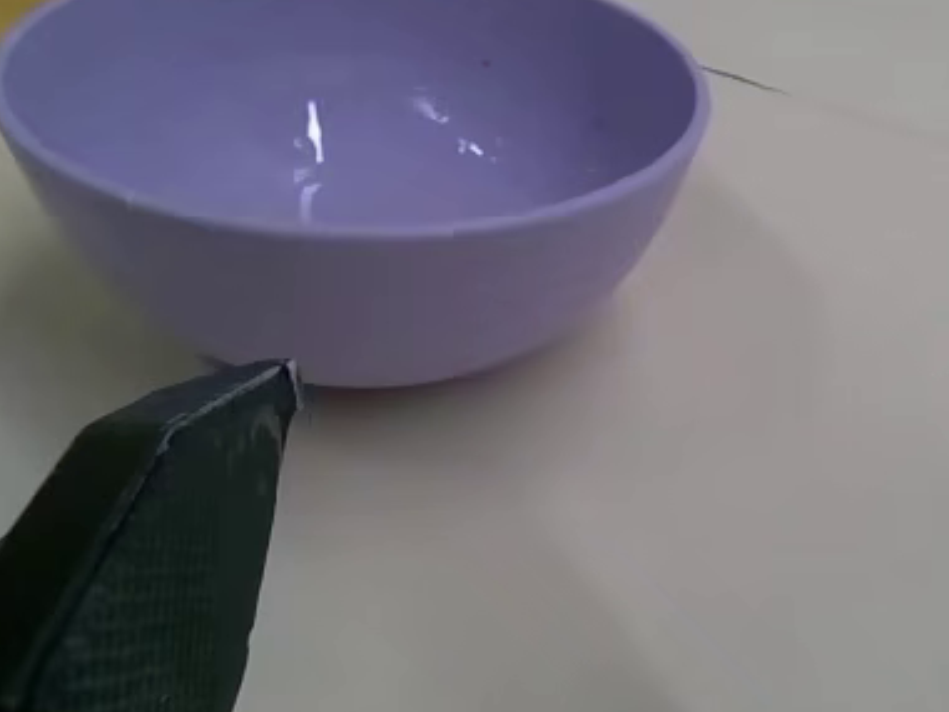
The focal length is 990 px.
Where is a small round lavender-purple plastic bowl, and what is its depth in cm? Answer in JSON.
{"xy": [377, 168], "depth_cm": 23.8}
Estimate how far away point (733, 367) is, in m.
0.213
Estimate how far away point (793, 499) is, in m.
0.182
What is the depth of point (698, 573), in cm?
16.6
